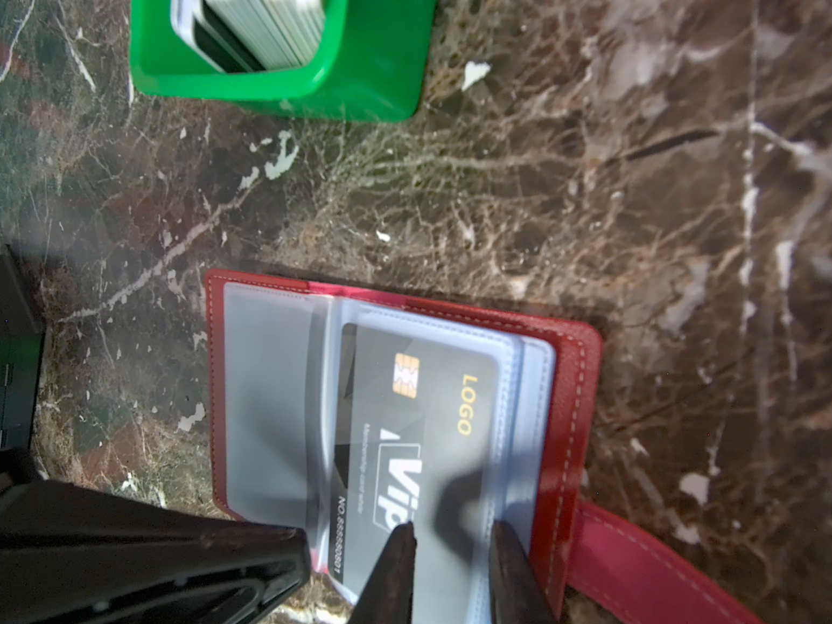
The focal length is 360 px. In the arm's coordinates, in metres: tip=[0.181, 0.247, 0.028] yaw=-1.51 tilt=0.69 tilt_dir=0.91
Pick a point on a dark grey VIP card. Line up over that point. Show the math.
Dark grey VIP card: at (416, 426)
Where the gripper would land: (454, 534)
Offset right in the image ≈ -0.011 m
Offset up in the image ≈ 0.027 m
Image right, in the arm's axes = (cos(yaw), sin(yaw)) = (cos(-1.51), sin(-1.51)) = (0.061, -0.998)
Image up, in the arm's axes = (-sin(yaw), cos(yaw)) = (0.998, 0.061)
Move = offset right × image right + offset up × image up = -0.011 × (0.061, -0.998) + 0.027 × (0.998, 0.061) = (0.026, 0.013) m
New position = tip + move = (0.181, 0.247) + (0.026, 0.013) = (0.207, 0.260) m
Distance to move = √(0.026² + 0.013²) = 0.029 m
Already lined up (within 0.02 m)? 0.029 ≥ 0.02, so no
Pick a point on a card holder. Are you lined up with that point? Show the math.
Card holder: at (567, 403)
Where the gripper would land: (454, 534)
Offset right in the image ≈ 0.028 m
Offset up in the image ≈ 0.035 m
Image right, in the arm's axes = (cos(yaw), sin(yaw)) = (cos(-1.51), sin(-1.51)) = (0.061, -0.998)
Image up, in the arm's axes = (-sin(yaw), cos(yaw)) = (0.998, 0.061)
Move = offset right × image right + offset up × image up = 0.028 × (0.061, -0.998) + 0.035 × (0.998, 0.061) = (0.037, -0.026) m
New position = tip + move = (0.181, 0.247) + (0.037, -0.026) = (0.218, 0.221) m
Distance to move = √(0.037² + (-0.026)²) = 0.045 m
Lined up (within 0.02 m)? 0.045 ≥ 0.02, so no
